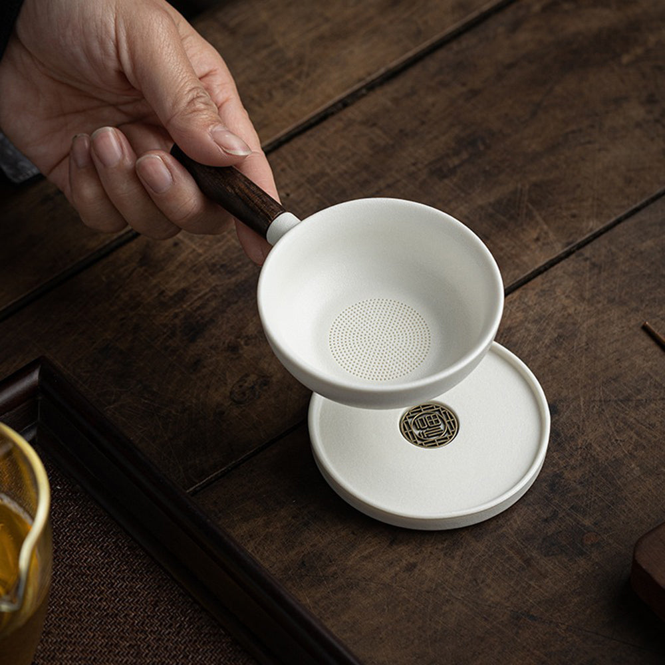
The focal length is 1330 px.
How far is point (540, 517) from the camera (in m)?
0.423
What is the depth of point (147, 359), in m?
0.477
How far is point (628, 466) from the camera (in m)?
0.432
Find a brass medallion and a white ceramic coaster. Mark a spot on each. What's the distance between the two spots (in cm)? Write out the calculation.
Brass medallion: at (429, 425), depth: about 43.6 cm
White ceramic coaster: at (439, 448), depth: about 43.0 cm
Difference across the image: about 0.8 cm
Depth difference = 43.6 - 43.0 = 0.6 cm
Straight-line distance = sqrt(difference across the image^2 + depth difference^2) = sqrt(0.8^2 + 0.6^2) = 1.0 cm
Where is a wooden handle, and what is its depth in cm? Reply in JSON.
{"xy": [233, 193], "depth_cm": 46.1}
